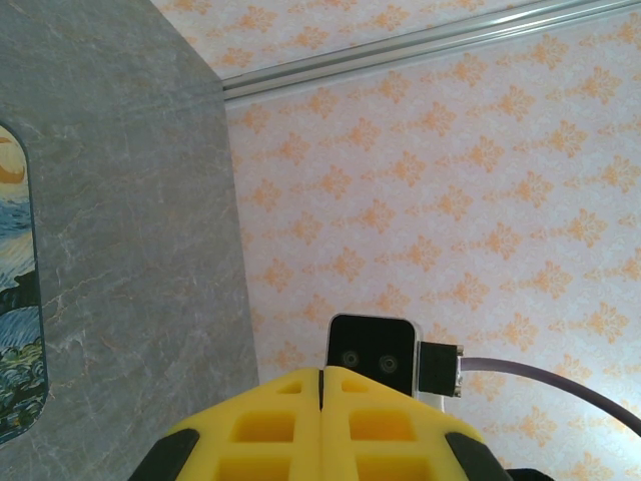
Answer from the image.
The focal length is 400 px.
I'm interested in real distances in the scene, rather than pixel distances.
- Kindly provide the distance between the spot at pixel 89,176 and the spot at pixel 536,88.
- 25.2 inches
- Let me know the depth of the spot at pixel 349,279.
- 25.9 inches
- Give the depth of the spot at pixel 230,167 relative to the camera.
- 24.9 inches
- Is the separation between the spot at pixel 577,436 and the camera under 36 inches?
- Yes
